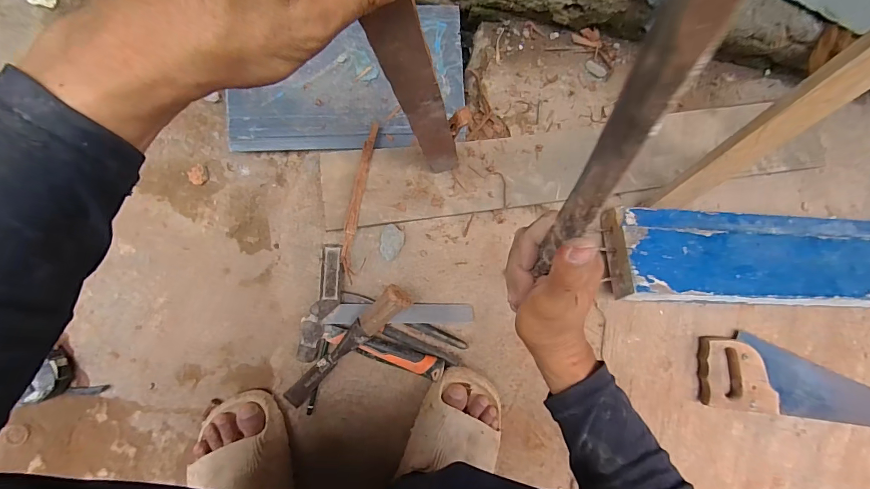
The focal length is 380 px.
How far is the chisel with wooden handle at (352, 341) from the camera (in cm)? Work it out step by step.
Opposite edges: (404, 290), (290, 404)
Actual span ~ 22.0 cm
Apparent span = sqrt((404 - 290)**2 + (404 - 290)**2) = 161 px
Depth = focal length * actual span / apparent span = 380 * 22.0 / 161 = 51.9 cm
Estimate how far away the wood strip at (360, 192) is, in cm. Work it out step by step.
Opposite edges: (373, 123), (345, 276)
Actual span ~ 21.8 cm
Apparent span = sqrt((373 - 345)**2 + (276 - 123)**2) = 156 px
Depth = focal length * actual span / apparent span = 380 * 21.8 / 156 = 53.1 cm
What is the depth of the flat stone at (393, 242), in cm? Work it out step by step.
Opposite edges: (391, 224), (391, 261)
Actual span ~ 5.3 cm
Apparent span = 261 - 224 = 37 px
Depth = focal length * actual span / apparent span = 380 * 5.3 / 37 = 54.4 cm
